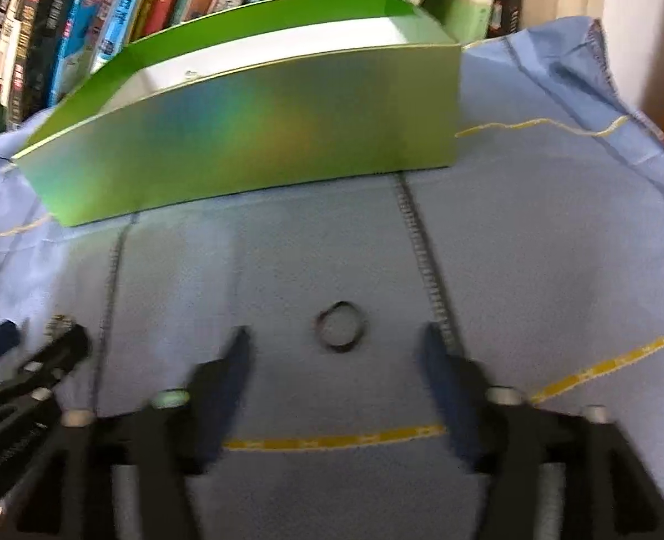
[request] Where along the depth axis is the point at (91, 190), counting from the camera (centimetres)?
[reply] 17.2
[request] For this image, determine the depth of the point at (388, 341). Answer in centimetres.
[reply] 13.0
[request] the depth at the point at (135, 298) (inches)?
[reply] 6.2
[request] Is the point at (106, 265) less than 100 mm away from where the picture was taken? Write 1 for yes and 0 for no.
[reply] 0
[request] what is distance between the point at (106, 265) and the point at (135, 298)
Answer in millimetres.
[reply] 40
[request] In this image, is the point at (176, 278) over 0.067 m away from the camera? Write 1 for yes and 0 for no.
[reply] 1
